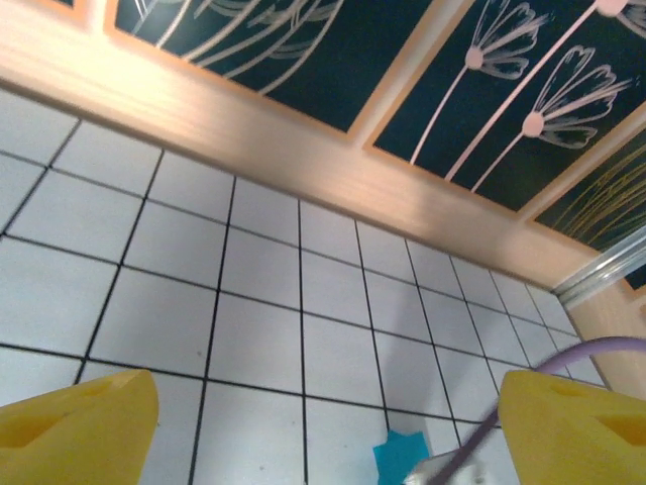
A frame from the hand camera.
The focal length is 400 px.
1. Find the depth of point (366,206). Use metres.
0.658 meters
2. What's the camera's distance to point (443,284)? Use metres.
0.648 meters
3. distance from point (584,177) to point (366,206)? Use metres.
0.362 meters
4. Of point (356,156) and point (119,297), is the latter farther from the camera?
No
5. What's the distance between point (356,156) and point (443,284)? Use metres.
0.251 meters
6. Quick one: depth of point (584,177)? Use metres.
0.650 meters
7. In this picture, how far from the camera is point (524,38)? Use metres.
0.485 meters
8. What depth would a depth sensor at the camera report for point (233,68)? Use metres.
0.487 meters
